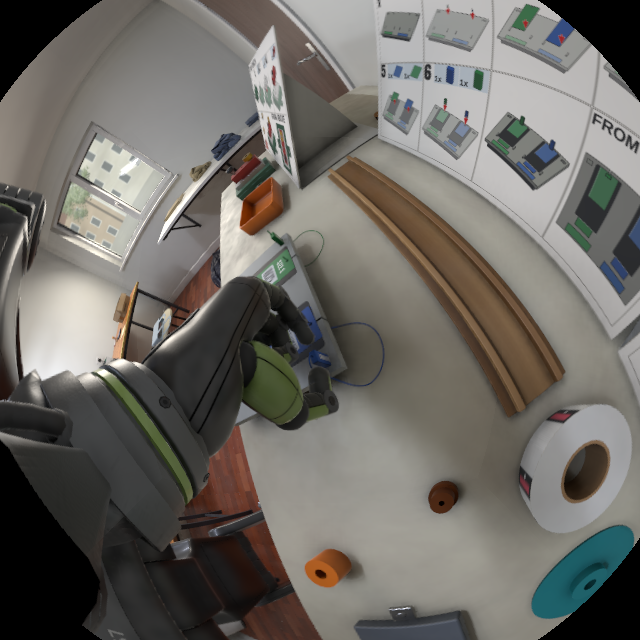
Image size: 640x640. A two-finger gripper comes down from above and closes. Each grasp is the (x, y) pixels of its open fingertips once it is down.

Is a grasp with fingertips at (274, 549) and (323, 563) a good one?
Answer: No

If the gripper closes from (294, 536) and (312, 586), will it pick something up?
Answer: No

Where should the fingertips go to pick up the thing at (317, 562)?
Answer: [[311, 546], [354, 580]]

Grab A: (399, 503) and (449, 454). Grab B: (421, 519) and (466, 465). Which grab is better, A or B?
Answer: B

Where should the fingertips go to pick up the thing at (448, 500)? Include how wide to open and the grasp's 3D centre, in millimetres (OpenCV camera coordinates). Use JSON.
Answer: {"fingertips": [[416, 490], [471, 496]], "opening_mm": 45, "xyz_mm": [95, 133, 125]}

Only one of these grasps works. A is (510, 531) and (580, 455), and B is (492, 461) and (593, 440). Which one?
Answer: A

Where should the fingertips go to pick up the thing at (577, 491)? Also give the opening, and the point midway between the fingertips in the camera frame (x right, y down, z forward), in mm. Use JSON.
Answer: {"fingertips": [[514, 505], [570, 394]], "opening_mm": 90, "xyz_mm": [161, 94, 89]}

